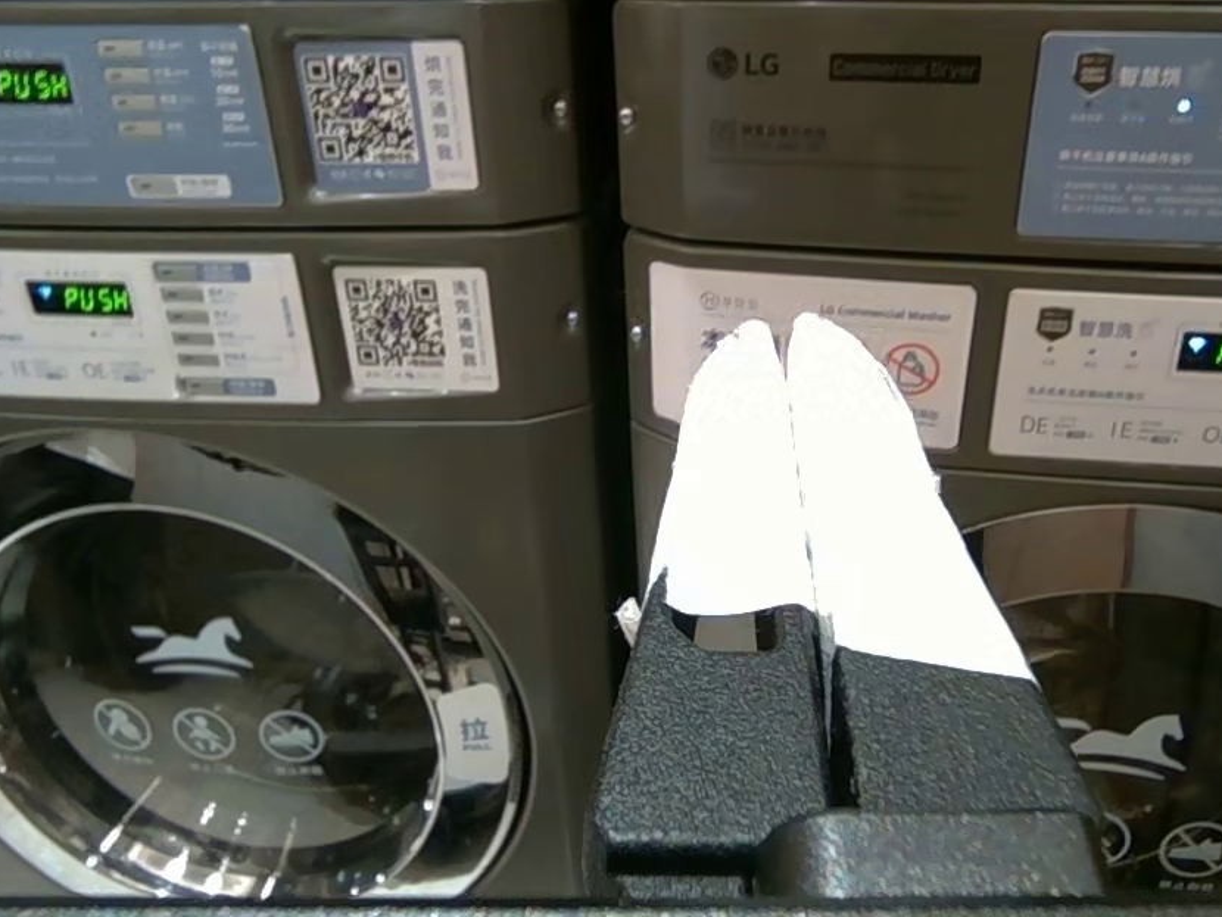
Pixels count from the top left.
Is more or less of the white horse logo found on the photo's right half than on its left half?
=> Less
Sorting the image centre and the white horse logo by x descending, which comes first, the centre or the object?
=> The centre
